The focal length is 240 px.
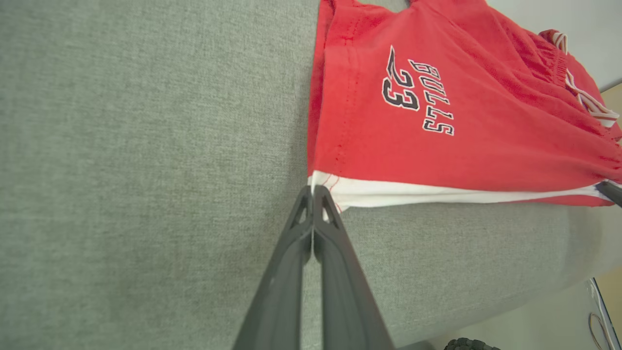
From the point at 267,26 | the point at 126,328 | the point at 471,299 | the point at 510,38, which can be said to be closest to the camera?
the point at 126,328

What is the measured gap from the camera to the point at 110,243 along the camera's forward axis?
79mm

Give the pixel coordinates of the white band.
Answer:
(437, 193)

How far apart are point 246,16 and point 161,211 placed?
0.345 ft

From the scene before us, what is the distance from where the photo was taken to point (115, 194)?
0.081 metres

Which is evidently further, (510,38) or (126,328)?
(510,38)

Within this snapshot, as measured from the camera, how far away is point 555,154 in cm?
18.5

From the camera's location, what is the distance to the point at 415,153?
0.449 feet

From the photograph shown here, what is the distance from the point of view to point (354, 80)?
12.6 cm

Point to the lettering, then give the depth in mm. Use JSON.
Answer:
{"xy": [412, 105], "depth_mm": 145}

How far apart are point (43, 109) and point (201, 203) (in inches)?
2.48

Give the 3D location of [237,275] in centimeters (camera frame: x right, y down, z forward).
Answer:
(-2.9, 4.3, 9.4)

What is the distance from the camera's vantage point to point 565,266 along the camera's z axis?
200 mm

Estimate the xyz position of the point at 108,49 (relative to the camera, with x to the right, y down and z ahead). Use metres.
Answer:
(-0.081, -0.048, 0.092)

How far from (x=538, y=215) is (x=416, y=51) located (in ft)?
0.575

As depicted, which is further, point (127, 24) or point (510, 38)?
point (510, 38)

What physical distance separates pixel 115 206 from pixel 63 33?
0.238ft

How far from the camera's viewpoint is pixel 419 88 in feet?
0.503

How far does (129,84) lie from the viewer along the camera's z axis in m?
0.092
